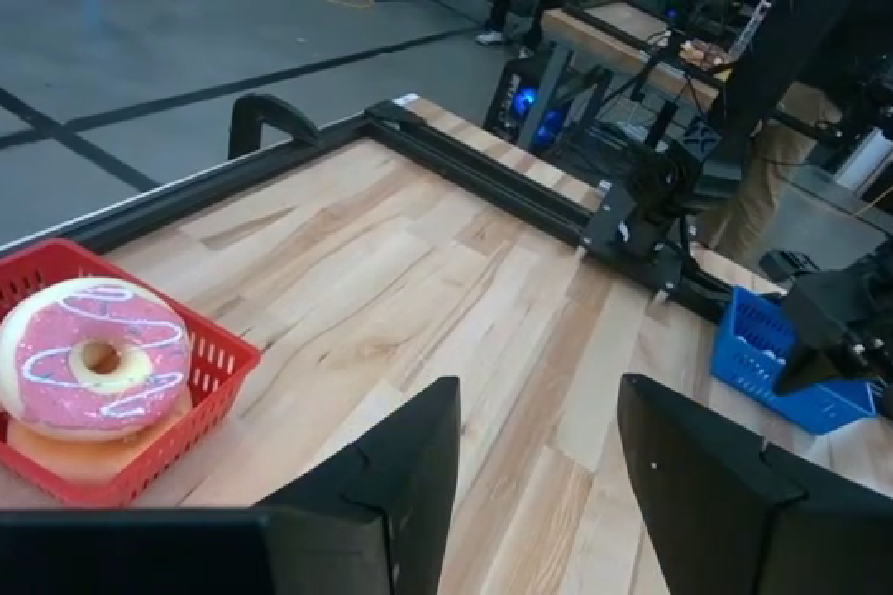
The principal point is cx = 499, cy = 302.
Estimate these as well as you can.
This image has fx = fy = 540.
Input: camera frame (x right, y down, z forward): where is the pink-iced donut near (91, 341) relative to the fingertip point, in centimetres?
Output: (-20.9, 0.0, 15.0)
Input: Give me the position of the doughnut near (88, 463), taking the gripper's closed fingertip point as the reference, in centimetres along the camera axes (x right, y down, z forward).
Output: (-20.9, 5.9, 14.7)
